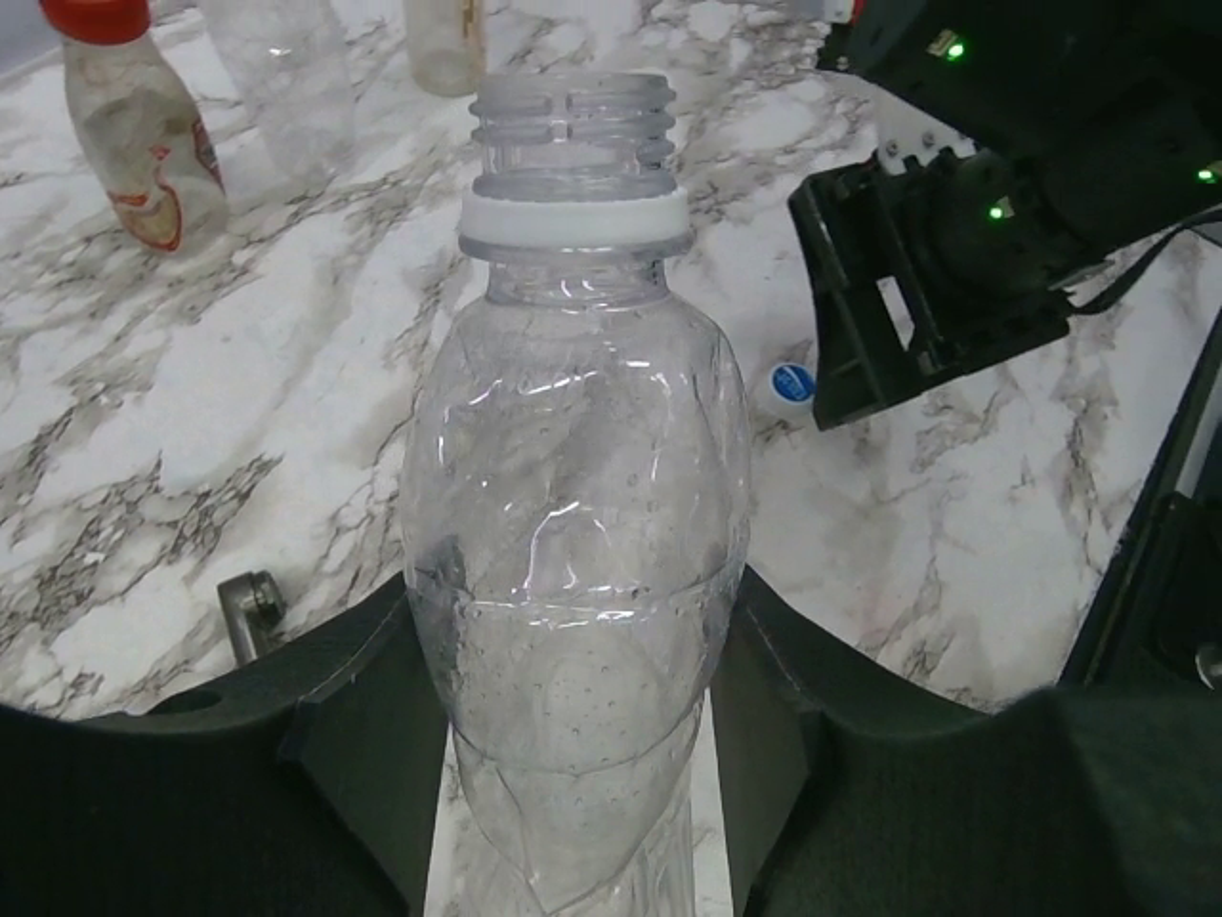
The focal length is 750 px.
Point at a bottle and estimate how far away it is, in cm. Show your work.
Position in the image: (138, 123)
Opposite edges: (81, 140), (189, 97)
Apparent size = √((189 − 81)² + (140 − 97)²) = 116 px
True size ≈ 5.6 cm
Distance = focal length × true size ÷ apparent size = 750 × 5.6 ÷ 116 = 36.2 cm
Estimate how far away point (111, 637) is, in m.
0.328
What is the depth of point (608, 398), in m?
0.096
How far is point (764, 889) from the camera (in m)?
0.082
